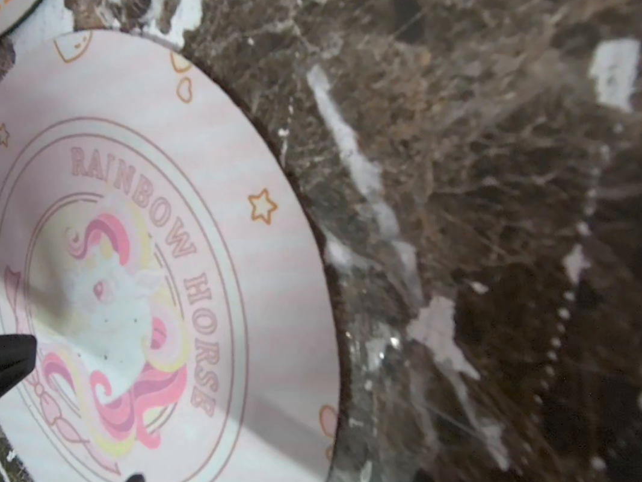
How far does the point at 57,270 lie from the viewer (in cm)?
14.1

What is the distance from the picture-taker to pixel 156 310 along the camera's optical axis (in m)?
0.126

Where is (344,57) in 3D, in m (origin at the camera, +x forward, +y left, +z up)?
(0.092, -0.005, 0.039)

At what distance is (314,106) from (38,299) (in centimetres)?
13.1

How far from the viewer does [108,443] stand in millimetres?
146

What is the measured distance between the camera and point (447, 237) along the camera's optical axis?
0.091 metres

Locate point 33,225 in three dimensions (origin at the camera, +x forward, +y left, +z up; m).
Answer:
(0.142, 0.110, 0.006)

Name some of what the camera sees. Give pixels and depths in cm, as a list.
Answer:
- coaster [251,300]: 11.2 cm

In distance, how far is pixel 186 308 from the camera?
122 millimetres

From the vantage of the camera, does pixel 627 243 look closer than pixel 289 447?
Yes

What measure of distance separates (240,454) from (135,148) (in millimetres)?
93

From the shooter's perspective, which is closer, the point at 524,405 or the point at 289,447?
the point at 524,405

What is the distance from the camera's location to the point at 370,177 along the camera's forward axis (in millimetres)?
95

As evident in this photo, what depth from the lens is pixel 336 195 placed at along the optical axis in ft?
0.324

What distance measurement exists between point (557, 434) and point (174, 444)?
10.9 centimetres

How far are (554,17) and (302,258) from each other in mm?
69

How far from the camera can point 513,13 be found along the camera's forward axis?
0.080 m

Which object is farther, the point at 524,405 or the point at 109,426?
the point at 109,426
